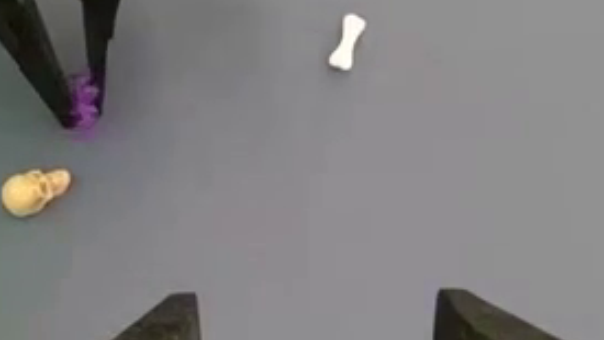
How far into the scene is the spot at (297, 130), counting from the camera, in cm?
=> Roughly 28.7 cm
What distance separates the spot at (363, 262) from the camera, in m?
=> Roughly 0.270 m
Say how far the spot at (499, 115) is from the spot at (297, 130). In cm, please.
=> Roughly 8.5 cm
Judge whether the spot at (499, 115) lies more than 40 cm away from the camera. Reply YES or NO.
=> NO
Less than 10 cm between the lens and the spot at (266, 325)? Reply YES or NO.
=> NO
